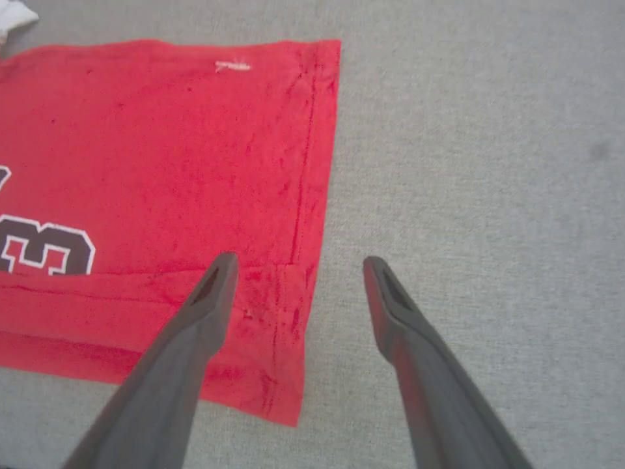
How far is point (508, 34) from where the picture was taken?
Roughly 0.241 m.
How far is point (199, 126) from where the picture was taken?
Roughly 0.215 m.
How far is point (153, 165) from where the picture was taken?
Roughly 0.210 m.
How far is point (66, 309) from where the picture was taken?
Roughly 0.183 m.
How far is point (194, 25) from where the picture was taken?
Roughly 0.247 m.
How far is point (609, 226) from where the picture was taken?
Roughly 0.205 m.
